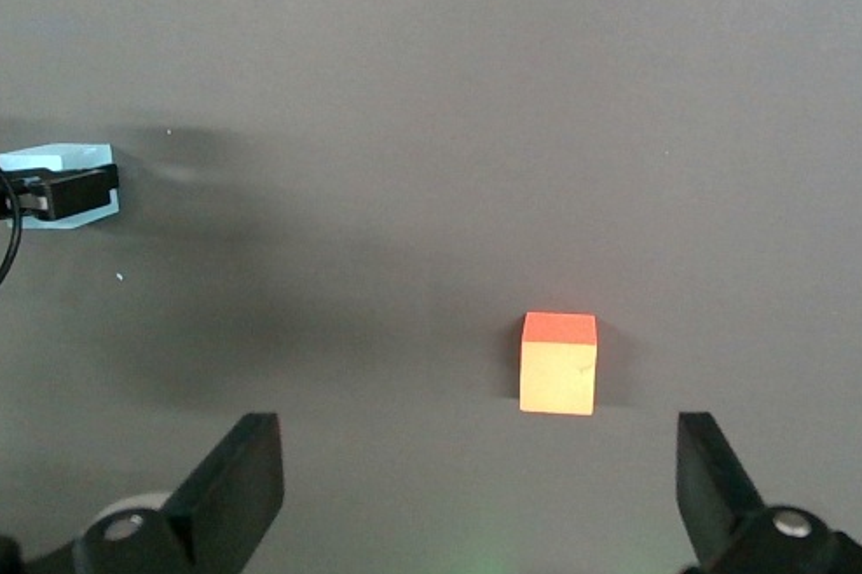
Operator: Is the orange block at pixel 559,365 less broad than 100 millimetres? Return a boolean.
Robot: True
Operator: The orange block at pixel 559,365 is the target. Which way does the blue block at pixel 70,156 have to move in the image to reach it, right or left?
Robot: Right
Operator: To reach the orange block at pixel 559,365 in this image, which way should the blue block at pixel 70,156 go vertically?
Robot: Down
